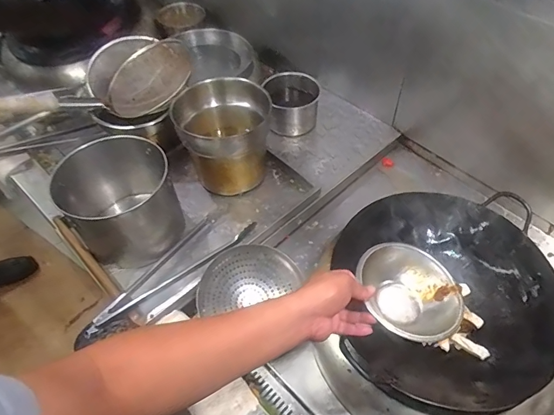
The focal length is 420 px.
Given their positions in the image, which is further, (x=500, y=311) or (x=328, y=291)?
(x=500, y=311)

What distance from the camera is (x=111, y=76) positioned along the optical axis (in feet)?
3.867

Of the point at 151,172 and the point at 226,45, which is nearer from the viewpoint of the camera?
the point at 151,172

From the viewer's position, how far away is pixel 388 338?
0.812 meters

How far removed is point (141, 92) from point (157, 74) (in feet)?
0.552

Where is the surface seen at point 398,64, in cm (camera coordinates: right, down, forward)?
(37.7, -44.2, 127.1)

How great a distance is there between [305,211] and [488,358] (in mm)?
546

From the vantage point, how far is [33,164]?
3.949 ft

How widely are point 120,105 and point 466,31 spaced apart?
93.4 centimetres

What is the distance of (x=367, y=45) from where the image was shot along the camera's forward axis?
4.272 feet

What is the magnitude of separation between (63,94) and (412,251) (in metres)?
0.893

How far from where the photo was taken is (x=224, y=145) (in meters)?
0.976

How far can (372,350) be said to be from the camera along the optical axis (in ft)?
2.643

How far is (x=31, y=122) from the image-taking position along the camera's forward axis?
4.425 ft

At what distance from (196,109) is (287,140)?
0.925 ft

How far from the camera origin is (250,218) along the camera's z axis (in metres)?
1.068

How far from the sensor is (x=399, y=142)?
4.172 feet

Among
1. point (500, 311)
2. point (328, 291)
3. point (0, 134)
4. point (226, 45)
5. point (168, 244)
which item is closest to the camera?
point (328, 291)

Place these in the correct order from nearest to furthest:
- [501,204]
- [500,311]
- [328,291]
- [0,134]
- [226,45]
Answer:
[328,291] < [500,311] < [501,204] < [0,134] < [226,45]

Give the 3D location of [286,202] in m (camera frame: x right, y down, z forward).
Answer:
(0.024, -0.012, 1.055)

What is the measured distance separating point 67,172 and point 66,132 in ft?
1.132

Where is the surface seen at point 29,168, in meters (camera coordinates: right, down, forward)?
(-0.665, -0.105, 1.195)

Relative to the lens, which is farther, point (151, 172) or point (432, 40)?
point (432, 40)
